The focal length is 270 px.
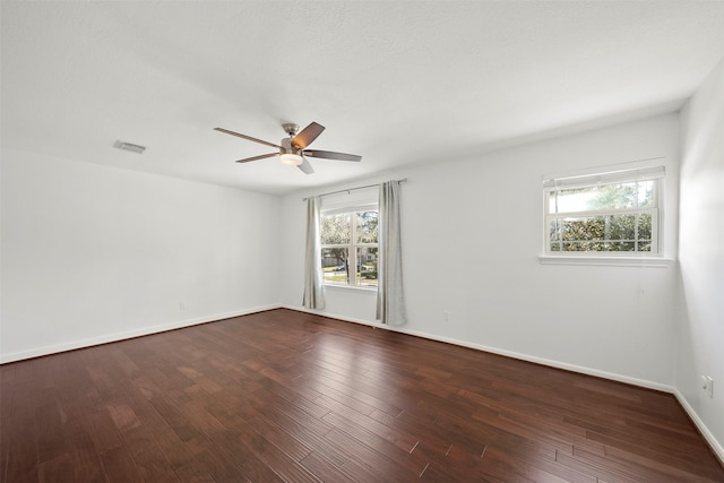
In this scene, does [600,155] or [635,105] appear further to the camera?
[600,155]

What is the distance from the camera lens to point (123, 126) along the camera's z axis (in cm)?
258

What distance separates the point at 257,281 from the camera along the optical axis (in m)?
5.68

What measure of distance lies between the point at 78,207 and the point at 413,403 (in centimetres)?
473

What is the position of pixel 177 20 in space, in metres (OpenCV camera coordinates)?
(-0.95, -1.13, 1.41)

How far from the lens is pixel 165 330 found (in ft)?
14.2

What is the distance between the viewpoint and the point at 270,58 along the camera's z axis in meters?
1.68

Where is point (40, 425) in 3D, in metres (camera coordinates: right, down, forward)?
(-2.36, 1.35, 2.00)

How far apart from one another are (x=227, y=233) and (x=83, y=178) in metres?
2.08

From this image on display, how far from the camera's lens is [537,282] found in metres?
3.03

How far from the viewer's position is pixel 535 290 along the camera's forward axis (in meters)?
3.04

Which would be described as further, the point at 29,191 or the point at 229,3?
the point at 29,191

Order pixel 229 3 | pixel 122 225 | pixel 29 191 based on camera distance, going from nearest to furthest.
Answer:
pixel 229 3 → pixel 29 191 → pixel 122 225

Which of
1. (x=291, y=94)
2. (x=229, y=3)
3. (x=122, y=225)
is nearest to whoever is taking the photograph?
(x=229, y=3)

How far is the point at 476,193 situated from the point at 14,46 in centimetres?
396

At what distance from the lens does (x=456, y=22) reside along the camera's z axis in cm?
143

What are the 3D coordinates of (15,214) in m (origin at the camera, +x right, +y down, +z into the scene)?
(-4.05, -0.32, 3.20)

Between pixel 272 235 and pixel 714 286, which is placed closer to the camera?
pixel 714 286

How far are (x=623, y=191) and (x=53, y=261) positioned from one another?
6.53 metres

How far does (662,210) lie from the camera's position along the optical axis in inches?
98.3

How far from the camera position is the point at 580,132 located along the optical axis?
2.80 meters

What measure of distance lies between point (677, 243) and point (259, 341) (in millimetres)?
4614

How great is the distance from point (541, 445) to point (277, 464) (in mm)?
1665
